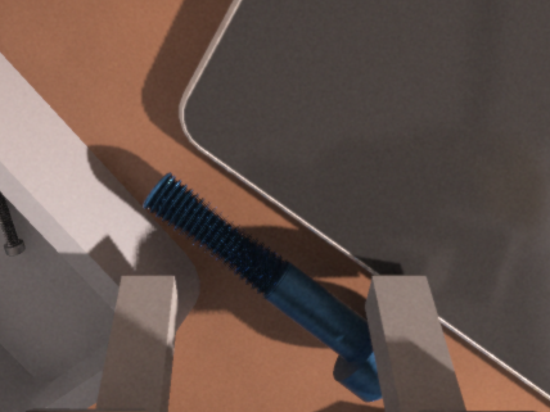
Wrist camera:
The camera is separated from the phone near (454, 154) by 12.2 cm.
Looking through the camera, the bolt near (276, 284) is about 14.0 cm away.
The distance from the camera to point (32, 171) is 13.8 cm.
